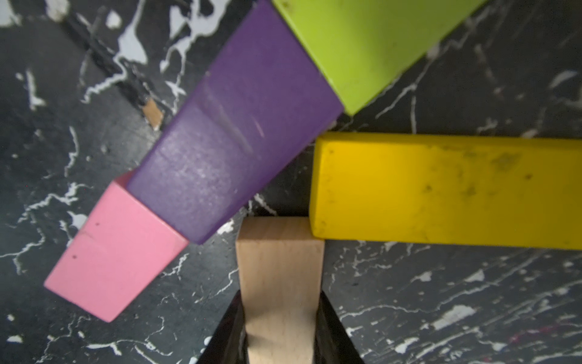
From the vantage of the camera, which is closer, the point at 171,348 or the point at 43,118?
the point at 43,118

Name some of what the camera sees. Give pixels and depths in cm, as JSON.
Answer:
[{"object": "yellow block", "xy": [441, 188], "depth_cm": 5.8}, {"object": "green block", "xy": [362, 41], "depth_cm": 4.5}, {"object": "purple block", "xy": [240, 141], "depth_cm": 5.5}, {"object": "tan wood block", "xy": [281, 267], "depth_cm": 7.1}, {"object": "pink block", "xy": [115, 249], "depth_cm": 7.0}]

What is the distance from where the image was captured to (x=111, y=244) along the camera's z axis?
0.228ft

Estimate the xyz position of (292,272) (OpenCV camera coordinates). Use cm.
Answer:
(0.4, 2.9, 7.2)

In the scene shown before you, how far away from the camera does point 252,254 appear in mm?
70

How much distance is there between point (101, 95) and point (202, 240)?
0.05m

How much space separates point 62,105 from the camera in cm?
6.7

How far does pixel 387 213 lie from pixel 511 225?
38 millimetres

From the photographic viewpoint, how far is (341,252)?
8.6cm

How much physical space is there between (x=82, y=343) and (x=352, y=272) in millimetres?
158

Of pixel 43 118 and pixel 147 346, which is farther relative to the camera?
pixel 147 346

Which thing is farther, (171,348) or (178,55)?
(171,348)

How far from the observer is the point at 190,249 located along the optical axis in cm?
8.7

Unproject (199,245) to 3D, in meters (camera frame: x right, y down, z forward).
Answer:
(-0.035, 0.024, 0.087)

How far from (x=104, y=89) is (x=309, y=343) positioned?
0.12 m

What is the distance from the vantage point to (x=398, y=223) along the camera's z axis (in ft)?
0.21

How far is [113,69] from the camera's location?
62mm

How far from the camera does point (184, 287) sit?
0.10 m
